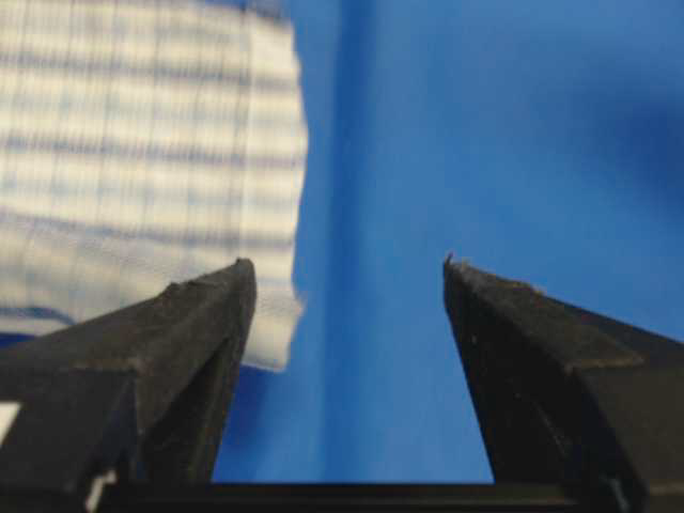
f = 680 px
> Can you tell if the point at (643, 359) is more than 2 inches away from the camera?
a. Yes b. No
a.
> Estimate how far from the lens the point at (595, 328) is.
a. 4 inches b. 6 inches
a.
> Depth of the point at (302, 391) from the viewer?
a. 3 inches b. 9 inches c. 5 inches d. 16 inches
b.
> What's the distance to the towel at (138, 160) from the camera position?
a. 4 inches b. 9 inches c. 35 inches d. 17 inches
b.
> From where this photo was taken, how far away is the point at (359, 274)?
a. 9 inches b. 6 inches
a.
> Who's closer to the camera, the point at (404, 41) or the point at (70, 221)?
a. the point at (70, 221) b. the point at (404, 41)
a.
